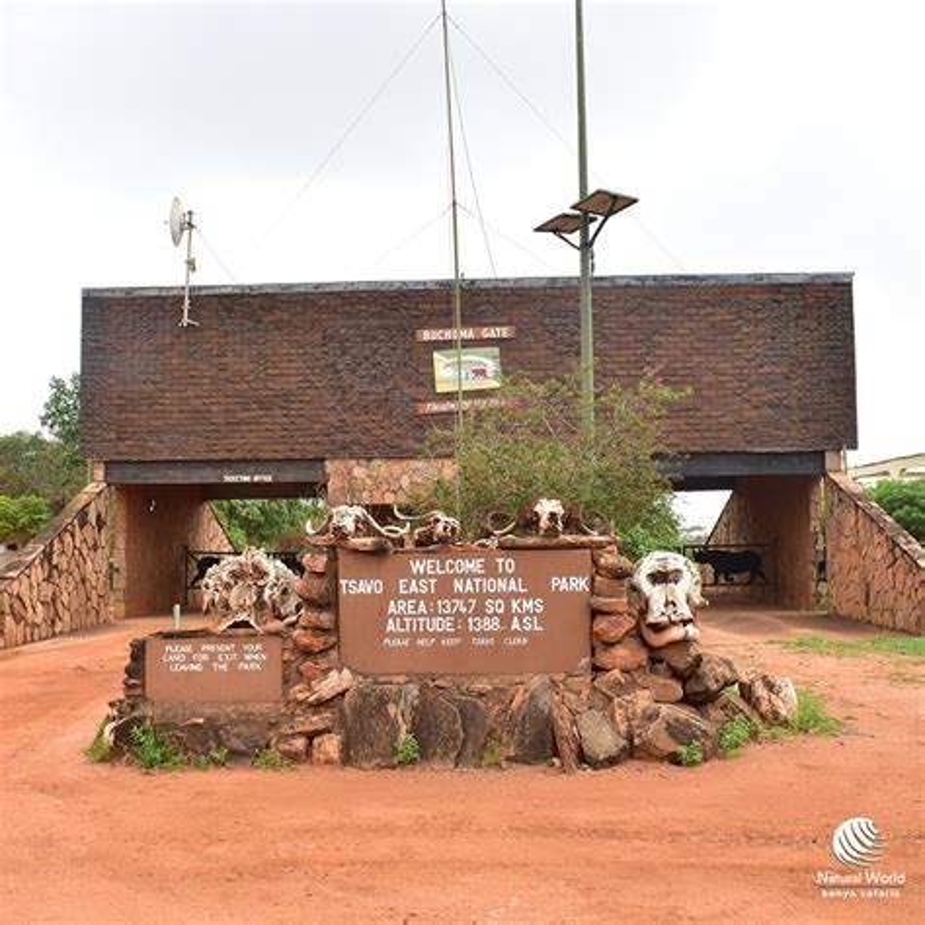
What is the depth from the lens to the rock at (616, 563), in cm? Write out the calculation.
Edge pixels: (594, 565), (634, 565)
Real span across the line of sight ≈ 33.1 cm
Span in pixels = 634 − 594 = 40 px
Focal length ≈ 1010 px
Distance from the camera = focal length × real span ÷ span in pixels = 1010 × 33.1 ÷ 40 = 835.8 cm
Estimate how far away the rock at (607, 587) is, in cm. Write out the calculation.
Edge pixels: (592, 585), (626, 588)
Real span across the line of sight ≈ 28.1 cm
Span in pixels = √((626 − 592)² + (588 − 585)²) = 34 px
Distance from the camera = focal length × real span ÷ span in pixels = 1010 × 28.1 ÷ 34 = 834.7 cm
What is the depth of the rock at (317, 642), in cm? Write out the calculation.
Edge pixels: (291, 637), (335, 645)
Real span across the line of sight ≈ 36.2 cm
Span in pixels = √((335 − 291)² + (645 − 637)²) = 45 px
Distance from the camera = focal length × real span ÷ span in pixels = 1010 × 36.2 ÷ 45 = 812.5 cm
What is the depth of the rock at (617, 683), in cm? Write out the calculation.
Edge pixels: (593, 685), (634, 675)
Real span across the line of sight ≈ 33.9 cm
Span in pixels = √((634 − 593)² + (685 − 675)²) = 42 px
Distance from the camera = focal length × real span ÷ span in pixels = 1010 × 33.9 ÷ 42 = 815.2 cm
